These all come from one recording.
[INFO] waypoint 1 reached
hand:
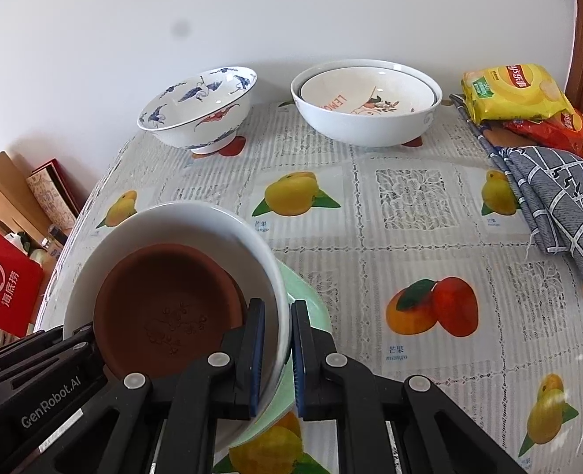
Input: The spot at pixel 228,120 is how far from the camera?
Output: roughly 0.308 meters
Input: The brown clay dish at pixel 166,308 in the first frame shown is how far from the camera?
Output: roughly 0.121 meters
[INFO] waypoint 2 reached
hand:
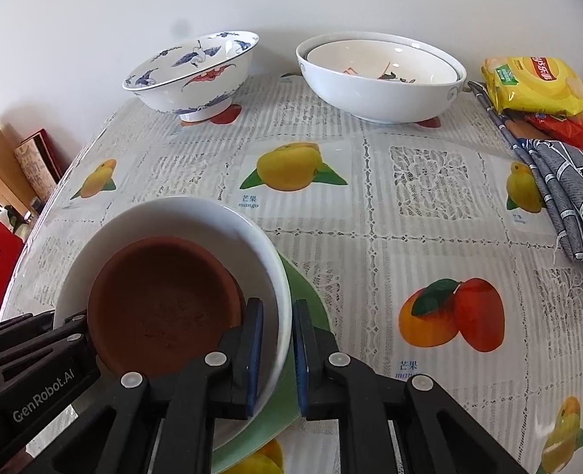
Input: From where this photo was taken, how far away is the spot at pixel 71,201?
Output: roughly 0.260 meters
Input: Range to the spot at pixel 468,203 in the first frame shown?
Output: roughly 0.250 meters
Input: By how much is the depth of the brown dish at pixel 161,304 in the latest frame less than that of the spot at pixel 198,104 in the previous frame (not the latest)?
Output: 0.279 meters
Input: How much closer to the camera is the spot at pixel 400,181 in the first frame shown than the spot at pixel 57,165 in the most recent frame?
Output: 0.231 meters
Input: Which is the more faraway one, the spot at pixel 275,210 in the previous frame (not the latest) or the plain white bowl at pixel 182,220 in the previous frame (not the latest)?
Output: the spot at pixel 275,210 in the previous frame (not the latest)
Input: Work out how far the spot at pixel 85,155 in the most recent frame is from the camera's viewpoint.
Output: roughly 0.318 meters
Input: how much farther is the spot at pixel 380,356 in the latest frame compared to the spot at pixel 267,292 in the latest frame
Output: roughly 0.031 meters
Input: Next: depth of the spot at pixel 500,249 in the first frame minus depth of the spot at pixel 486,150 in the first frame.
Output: roughly -0.077 meters
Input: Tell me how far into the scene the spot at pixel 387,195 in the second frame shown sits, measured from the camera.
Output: roughly 0.212 meters
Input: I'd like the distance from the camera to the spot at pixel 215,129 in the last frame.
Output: roughly 0.292 meters
